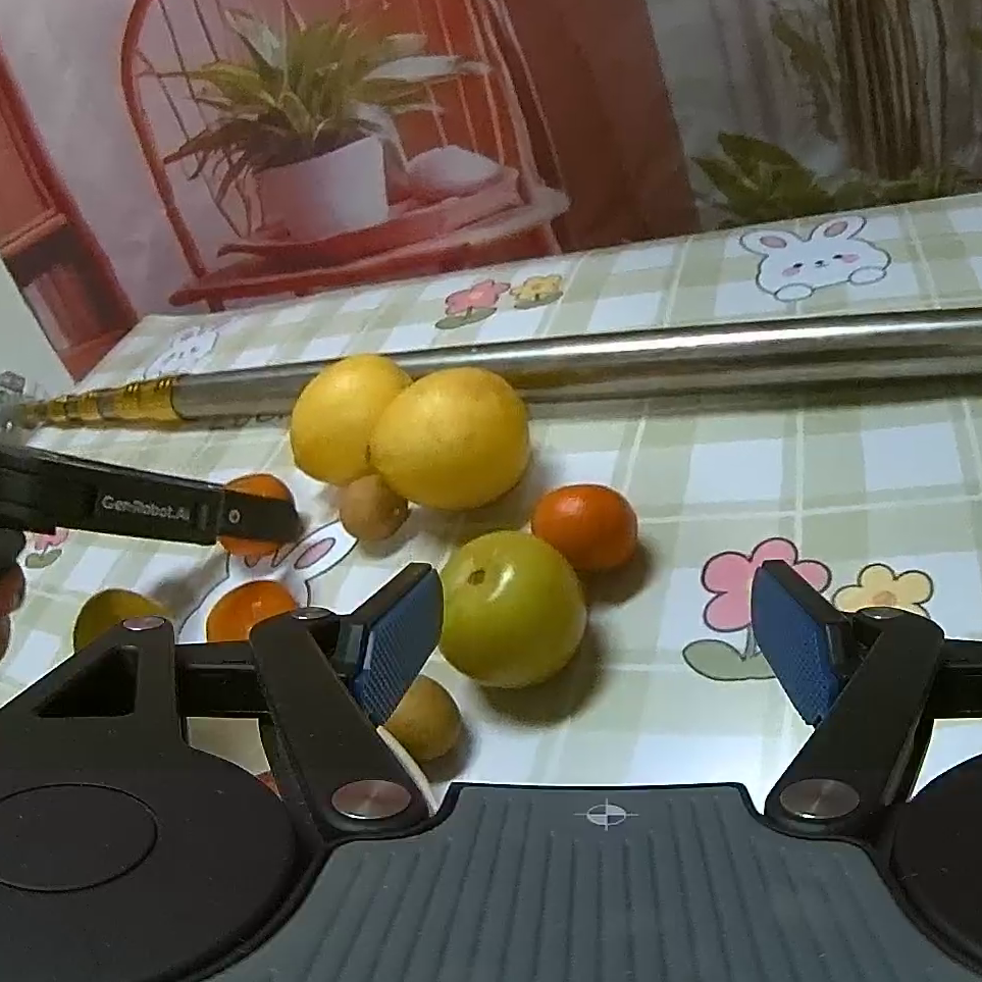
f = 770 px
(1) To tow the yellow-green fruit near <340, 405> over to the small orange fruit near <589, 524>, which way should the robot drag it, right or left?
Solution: right
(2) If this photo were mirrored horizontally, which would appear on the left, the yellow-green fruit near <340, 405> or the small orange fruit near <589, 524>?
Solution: the small orange fruit
